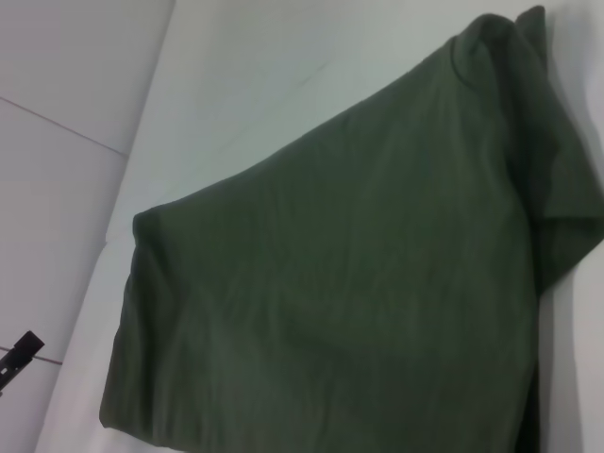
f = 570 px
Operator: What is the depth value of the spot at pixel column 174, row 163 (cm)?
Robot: 81 cm
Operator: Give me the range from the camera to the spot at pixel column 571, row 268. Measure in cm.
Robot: 26 cm
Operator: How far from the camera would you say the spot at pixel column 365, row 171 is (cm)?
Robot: 39 cm
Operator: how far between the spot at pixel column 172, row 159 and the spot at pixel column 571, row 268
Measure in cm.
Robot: 66 cm
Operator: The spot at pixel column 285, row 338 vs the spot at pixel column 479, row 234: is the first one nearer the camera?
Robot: no
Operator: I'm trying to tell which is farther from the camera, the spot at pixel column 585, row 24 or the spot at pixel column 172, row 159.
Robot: the spot at pixel column 172, row 159
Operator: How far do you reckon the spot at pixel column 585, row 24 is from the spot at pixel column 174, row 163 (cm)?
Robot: 61 cm
